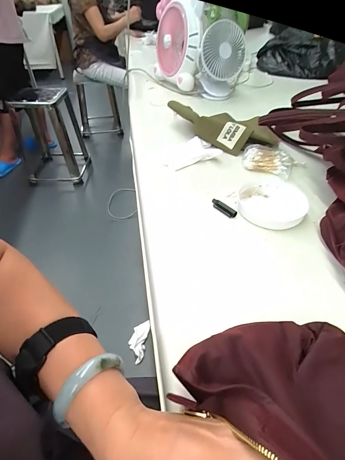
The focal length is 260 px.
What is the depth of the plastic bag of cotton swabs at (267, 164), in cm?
52.8
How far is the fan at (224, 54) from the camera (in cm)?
80.5
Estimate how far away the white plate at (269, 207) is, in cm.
44.6
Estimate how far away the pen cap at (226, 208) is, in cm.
43.5
